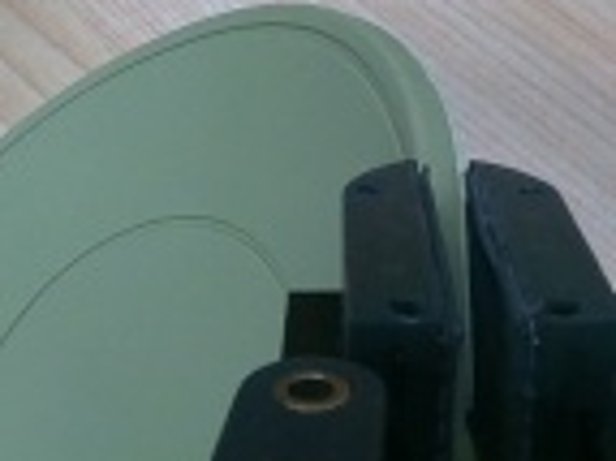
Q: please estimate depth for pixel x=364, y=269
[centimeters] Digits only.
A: 8.5
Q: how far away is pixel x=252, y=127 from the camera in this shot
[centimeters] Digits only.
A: 16.8
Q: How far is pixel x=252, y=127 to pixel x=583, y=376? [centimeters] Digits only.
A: 10.1
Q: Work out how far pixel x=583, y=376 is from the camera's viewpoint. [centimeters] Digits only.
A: 7.7
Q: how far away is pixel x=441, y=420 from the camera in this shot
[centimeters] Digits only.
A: 7.8
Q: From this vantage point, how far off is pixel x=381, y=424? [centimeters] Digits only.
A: 6.8
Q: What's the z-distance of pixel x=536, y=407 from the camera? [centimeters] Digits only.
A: 7.7
